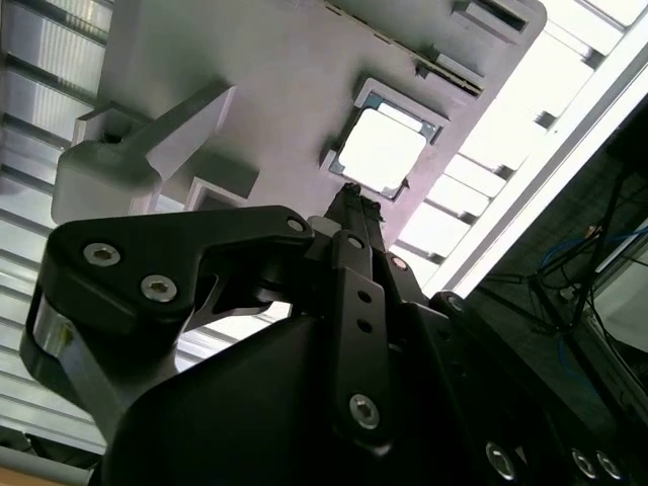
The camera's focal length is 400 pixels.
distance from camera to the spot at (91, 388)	0.068 metres
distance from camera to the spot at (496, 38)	0.221 metres
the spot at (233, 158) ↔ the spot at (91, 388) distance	0.213 metres
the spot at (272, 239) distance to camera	0.104 metres
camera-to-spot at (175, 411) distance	0.056 metres
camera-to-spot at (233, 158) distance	0.265 metres
